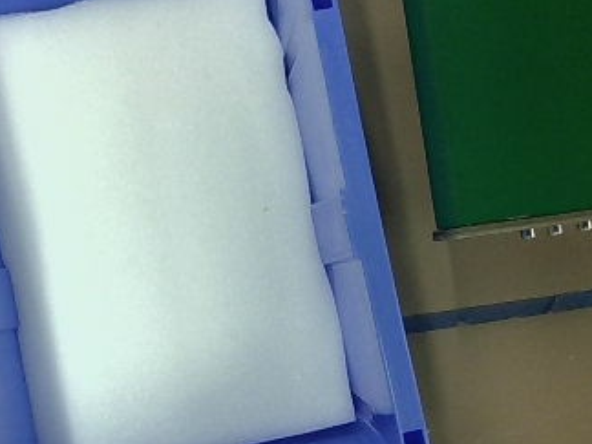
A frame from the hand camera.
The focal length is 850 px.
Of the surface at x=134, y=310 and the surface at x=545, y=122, the surface at x=134, y=310 is lower.
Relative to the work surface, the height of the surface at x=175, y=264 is 40 millimetres.
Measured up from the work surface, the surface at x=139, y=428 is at 42 millimetres.
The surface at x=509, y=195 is 72 millimetres above the work surface.
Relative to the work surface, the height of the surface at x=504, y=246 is 0 millimetres.
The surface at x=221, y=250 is 39 millimetres above the work surface.
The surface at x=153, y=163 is 38 millimetres above the work surface.
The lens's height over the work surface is 493 millimetres.
